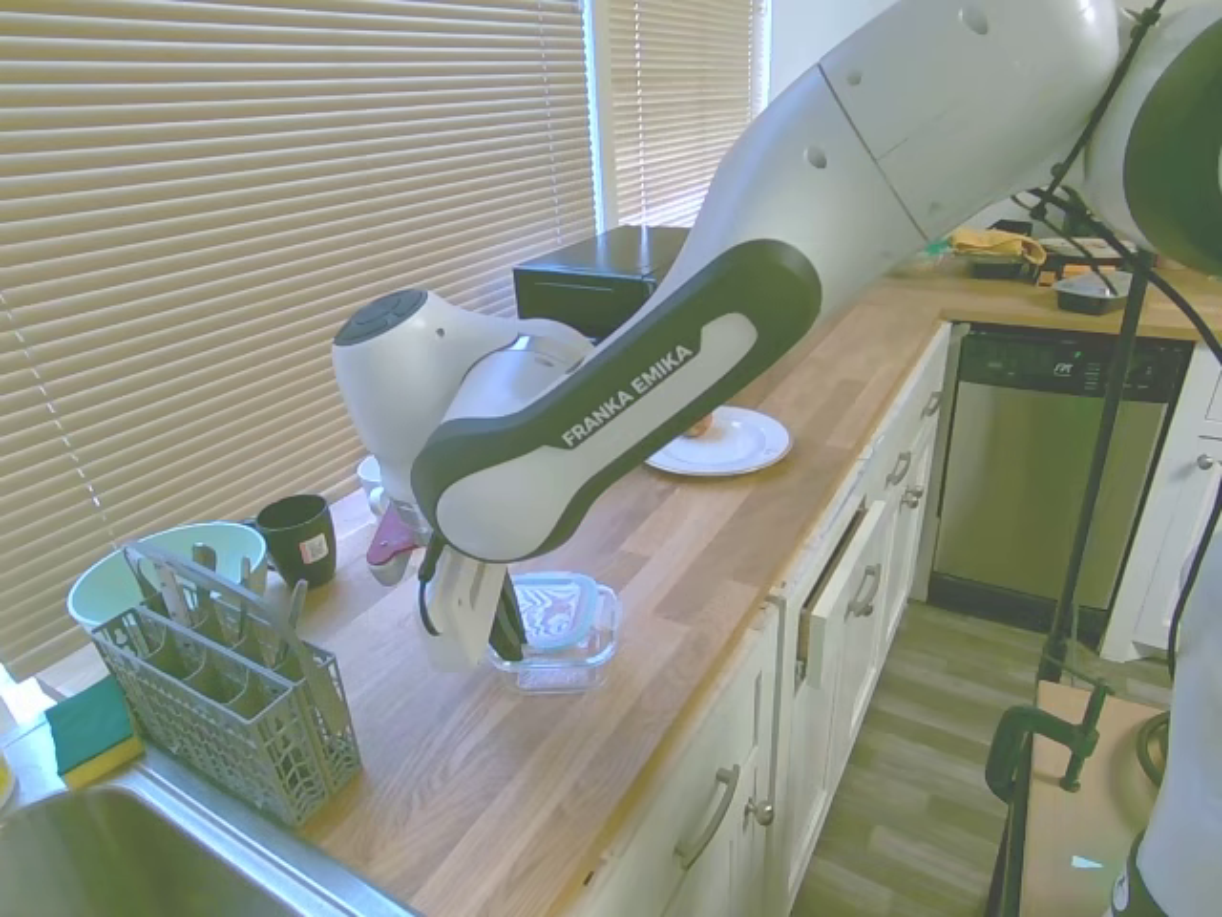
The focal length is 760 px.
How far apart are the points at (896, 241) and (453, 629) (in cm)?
38.1
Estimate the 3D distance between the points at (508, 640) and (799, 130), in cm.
48.7
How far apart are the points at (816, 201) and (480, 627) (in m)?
0.383
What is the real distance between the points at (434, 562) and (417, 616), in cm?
4.1
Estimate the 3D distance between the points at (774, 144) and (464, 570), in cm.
35.3
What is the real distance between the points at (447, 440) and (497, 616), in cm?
27.0
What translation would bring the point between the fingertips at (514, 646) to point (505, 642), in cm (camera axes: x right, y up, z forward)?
-0.6, 0.9, -2.2
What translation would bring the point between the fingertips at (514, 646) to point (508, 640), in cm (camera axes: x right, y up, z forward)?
-0.2, 1.1, -2.5
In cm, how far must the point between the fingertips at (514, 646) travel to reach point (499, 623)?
5.7
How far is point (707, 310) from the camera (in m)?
0.366
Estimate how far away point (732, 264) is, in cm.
36.1
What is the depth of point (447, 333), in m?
0.485
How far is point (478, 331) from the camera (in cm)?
49.1
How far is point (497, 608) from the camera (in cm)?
63.9
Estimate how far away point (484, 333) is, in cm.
49.1
